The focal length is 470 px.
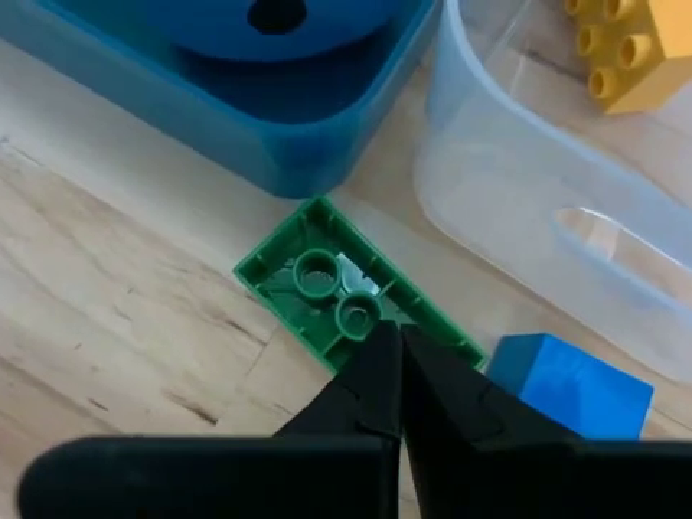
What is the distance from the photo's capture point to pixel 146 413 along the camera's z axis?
138mm

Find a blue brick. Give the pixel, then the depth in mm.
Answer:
(571, 389), 112 mm

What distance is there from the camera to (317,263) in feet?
0.432

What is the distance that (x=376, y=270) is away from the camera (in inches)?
5.16

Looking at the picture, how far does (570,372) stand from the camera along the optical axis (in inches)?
4.44

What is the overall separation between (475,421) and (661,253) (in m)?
0.130

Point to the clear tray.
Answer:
(586, 245)

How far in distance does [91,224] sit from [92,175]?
0.016m

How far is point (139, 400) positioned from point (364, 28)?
13.1 centimetres

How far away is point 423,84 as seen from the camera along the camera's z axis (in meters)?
0.162

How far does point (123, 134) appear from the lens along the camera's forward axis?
155 millimetres

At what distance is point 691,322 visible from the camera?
0.492 feet

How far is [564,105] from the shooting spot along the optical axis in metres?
0.164

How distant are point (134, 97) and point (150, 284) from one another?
0.181ft

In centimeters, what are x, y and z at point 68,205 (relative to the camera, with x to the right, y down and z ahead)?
(-8.8, -1.7, 15.0)

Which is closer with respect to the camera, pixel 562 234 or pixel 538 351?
pixel 538 351

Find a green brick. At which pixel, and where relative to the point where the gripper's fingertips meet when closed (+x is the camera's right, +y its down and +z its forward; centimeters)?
[322, 283], offset (-1.9, -1.2, 2.5)

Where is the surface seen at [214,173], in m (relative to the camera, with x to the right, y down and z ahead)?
(-0.043, -0.028, 0.154)

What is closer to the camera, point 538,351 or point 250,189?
point 538,351
